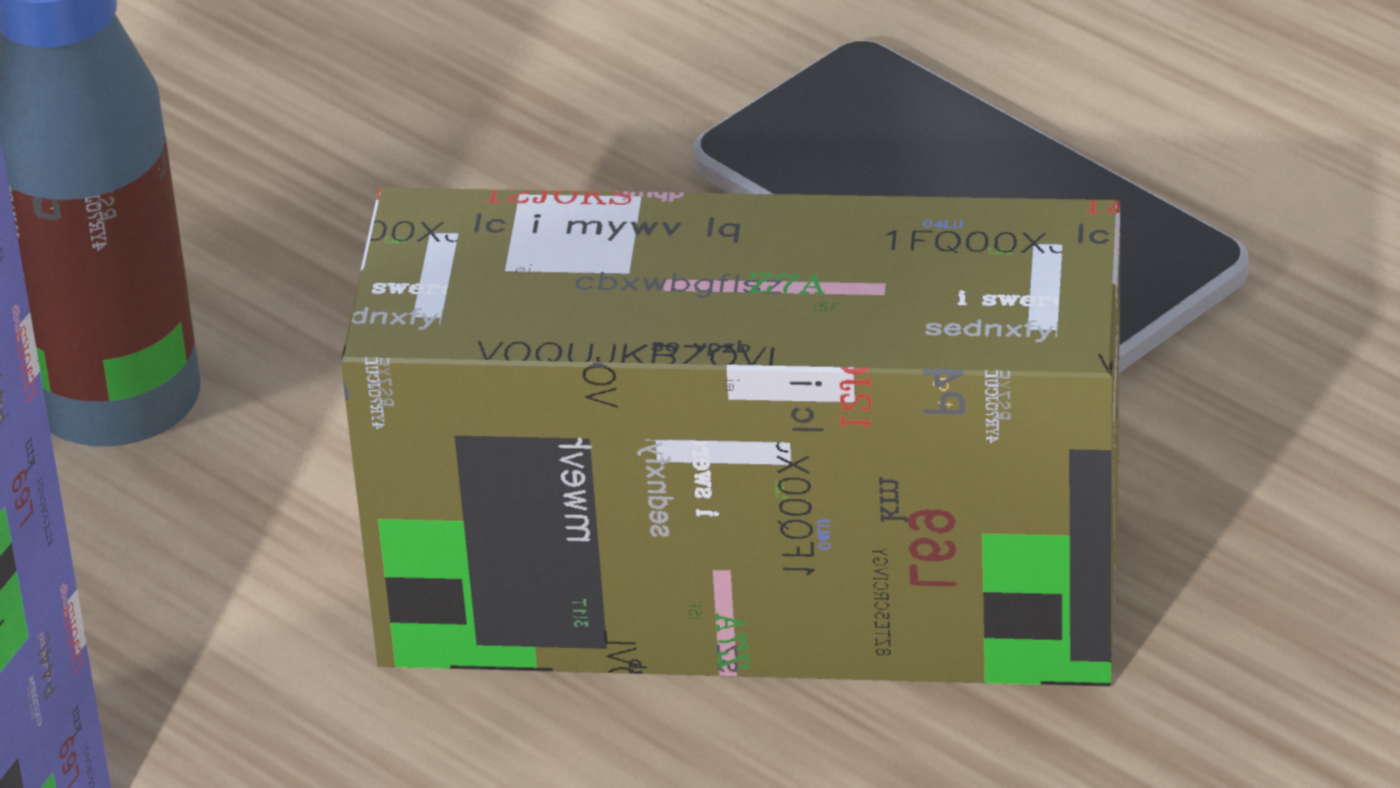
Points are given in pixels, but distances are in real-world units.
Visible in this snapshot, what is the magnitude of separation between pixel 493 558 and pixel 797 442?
82 mm

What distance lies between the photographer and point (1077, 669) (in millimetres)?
1226

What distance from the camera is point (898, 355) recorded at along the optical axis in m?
1.176

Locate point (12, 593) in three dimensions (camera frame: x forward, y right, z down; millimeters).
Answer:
(1140, -151, 44)

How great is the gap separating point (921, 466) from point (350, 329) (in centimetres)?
13.5

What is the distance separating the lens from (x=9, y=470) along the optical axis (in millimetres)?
1124

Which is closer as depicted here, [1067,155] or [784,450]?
[784,450]

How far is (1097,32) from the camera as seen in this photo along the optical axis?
1.428 metres

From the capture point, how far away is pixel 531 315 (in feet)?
3.914

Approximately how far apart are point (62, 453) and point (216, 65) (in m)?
0.164

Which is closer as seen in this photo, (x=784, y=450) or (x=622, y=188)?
(x=784, y=450)

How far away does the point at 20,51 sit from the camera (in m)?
1.247

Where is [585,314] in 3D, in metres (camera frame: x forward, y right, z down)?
(1.192, -0.026, -0.018)

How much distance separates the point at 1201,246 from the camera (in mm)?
1342

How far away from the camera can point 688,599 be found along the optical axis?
1.223 m

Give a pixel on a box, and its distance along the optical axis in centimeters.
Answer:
[739,434], 118.8 centimeters

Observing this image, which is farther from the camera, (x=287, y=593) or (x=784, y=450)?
(x=287, y=593)

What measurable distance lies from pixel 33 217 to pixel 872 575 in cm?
22.7
